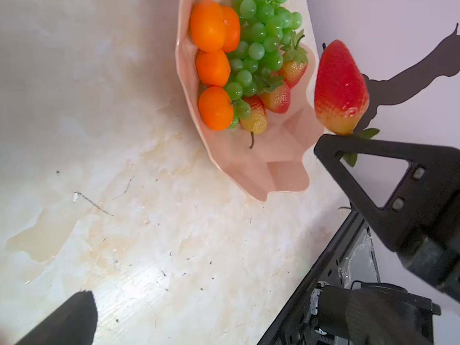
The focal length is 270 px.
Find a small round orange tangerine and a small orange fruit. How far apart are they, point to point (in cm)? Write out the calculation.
Small round orange tangerine: at (214, 69), depth ≈ 27.7 cm
Small orange fruit: at (206, 23), depth ≈ 24.3 cm
Difference in the image plane ≈ 3.0 cm
Depth difference = 27.7 − 24.3 = 3.4 cm
Straight-line distance = √(difference in the image plane² + depth difference²) = √(3.0² + 3.4²) = 4.5 cm
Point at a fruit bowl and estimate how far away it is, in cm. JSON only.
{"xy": [267, 170], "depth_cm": 32.5}
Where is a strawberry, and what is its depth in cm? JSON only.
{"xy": [342, 99], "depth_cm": 17.7}
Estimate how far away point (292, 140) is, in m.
0.36
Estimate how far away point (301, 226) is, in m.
0.44
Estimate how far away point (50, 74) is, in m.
0.20
